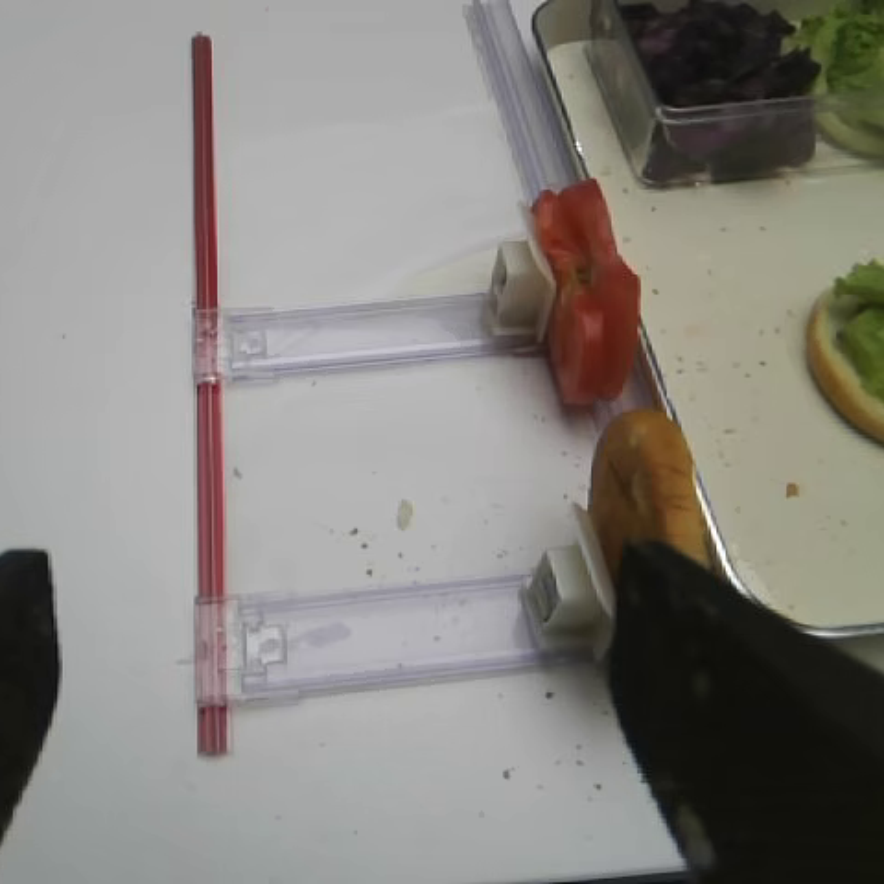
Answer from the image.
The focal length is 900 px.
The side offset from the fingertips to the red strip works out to 4.3 cm to the left.
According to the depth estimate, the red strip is 33.7 cm from the camera.
